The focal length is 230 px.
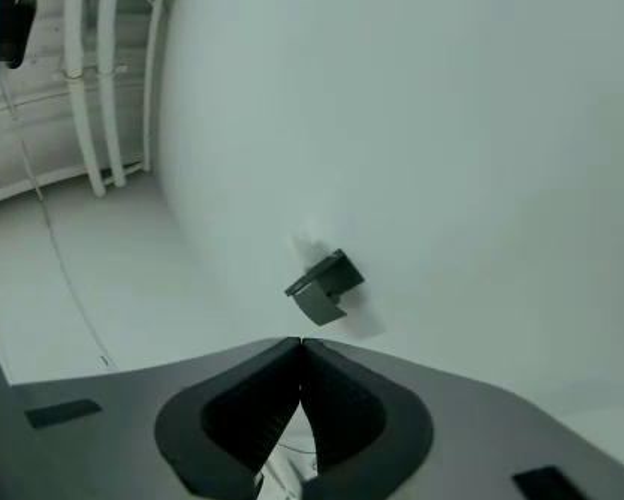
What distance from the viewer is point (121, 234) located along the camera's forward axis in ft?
4.419

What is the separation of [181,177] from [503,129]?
4.690ft

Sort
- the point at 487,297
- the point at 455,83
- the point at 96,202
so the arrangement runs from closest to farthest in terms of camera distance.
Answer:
1. the point at 455,83
2. the point at 487,297
3. the point at 96,202

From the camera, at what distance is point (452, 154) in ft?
1.054

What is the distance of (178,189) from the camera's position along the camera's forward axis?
1299mm

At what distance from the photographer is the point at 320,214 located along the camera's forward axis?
0.569m

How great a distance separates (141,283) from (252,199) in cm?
114.1

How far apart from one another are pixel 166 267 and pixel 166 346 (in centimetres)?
54.1

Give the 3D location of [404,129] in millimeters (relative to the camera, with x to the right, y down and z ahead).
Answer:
(167, -209, 354)

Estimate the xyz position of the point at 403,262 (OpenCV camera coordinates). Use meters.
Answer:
(0.192, 0.029, 0.464)

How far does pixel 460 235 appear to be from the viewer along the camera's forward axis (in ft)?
1.194

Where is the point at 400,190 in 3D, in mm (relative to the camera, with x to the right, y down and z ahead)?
(169, -110, 409)

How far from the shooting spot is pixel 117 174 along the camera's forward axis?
4.352 ft

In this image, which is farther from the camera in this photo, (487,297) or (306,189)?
(306,189)

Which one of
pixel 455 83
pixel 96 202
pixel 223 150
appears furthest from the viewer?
pixel 96 202

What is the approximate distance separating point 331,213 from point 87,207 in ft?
6.323

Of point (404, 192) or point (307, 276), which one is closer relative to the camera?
point (404, 192)

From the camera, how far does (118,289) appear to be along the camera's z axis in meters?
1.194

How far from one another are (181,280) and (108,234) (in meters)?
0.665

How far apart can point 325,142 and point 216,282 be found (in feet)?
3.890

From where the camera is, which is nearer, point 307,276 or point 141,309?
point 307,276

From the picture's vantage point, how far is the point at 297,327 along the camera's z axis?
86.8cm

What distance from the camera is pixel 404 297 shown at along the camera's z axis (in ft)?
1.612
